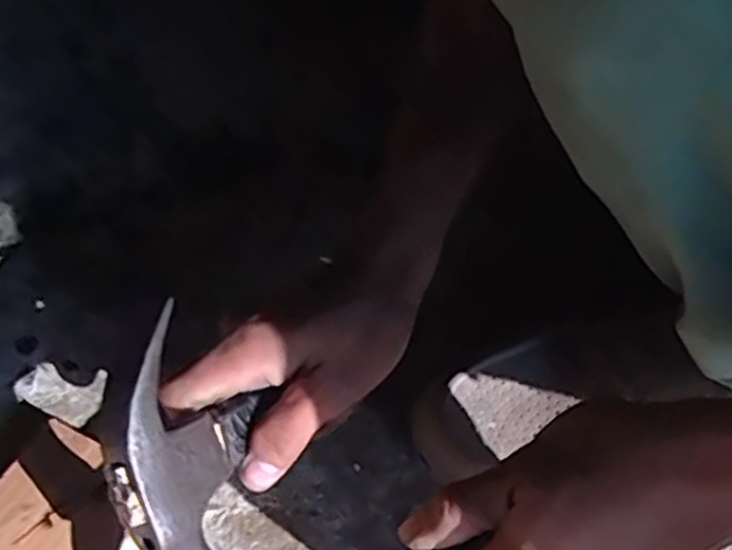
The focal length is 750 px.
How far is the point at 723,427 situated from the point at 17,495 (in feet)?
1.120

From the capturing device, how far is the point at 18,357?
1.524ft

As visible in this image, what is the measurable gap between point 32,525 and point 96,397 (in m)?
0.094

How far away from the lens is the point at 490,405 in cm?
42.3

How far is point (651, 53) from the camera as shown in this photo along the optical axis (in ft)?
0.547

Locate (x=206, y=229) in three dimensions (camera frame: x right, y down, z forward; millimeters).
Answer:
(-112, -27, 536)

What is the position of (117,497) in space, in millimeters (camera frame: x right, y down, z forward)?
(-98, 88, 283)

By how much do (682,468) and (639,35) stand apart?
0.139 meters

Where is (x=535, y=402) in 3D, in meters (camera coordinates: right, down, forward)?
(0.096, 0.075, 0.425)

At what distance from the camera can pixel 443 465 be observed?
1.328 feet

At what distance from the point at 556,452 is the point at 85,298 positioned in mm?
348

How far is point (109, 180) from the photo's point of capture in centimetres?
56.2

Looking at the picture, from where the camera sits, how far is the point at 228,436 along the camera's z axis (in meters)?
0.316

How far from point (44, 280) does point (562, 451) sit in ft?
1.229

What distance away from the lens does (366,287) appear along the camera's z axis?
1.129 ft

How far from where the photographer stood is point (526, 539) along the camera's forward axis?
25.1 cm

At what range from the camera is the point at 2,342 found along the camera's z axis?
0.469 metres
